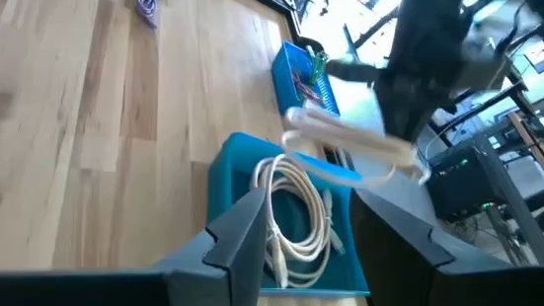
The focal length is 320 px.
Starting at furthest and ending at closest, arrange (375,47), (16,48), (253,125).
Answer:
1. (375,47)
2. (253,125)
3. (16,48)

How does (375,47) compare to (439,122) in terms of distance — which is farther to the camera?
(375,47)

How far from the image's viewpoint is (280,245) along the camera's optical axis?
373mm

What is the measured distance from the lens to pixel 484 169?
2.468 m

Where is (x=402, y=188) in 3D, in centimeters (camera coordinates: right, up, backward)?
(103.2, -27.7, -250.1)

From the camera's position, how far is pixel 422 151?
10.200 feet

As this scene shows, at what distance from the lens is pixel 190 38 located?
0.540m

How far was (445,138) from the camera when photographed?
132.22 inches

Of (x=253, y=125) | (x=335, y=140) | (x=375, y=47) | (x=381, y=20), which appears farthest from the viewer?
(x=375, y=47)

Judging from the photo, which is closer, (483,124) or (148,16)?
(148,16)

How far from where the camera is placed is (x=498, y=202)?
7.842ft

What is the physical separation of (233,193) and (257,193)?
1.107 ft

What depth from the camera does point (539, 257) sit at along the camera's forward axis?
2.262m

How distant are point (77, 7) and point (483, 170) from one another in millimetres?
2838

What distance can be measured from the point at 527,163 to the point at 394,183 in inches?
55.14

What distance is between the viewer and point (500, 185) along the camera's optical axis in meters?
2.393

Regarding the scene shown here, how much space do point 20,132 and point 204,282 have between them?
36.2cm

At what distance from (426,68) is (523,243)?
330.5 cm

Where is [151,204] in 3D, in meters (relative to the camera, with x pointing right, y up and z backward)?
(-0.135, -0.058, -0.363)

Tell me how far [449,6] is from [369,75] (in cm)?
9.0

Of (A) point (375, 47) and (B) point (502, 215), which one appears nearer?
(B) point (502, 215)

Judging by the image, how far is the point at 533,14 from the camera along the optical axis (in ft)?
0.803

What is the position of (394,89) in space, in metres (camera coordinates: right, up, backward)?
(0.122, 0.064, -0.313)
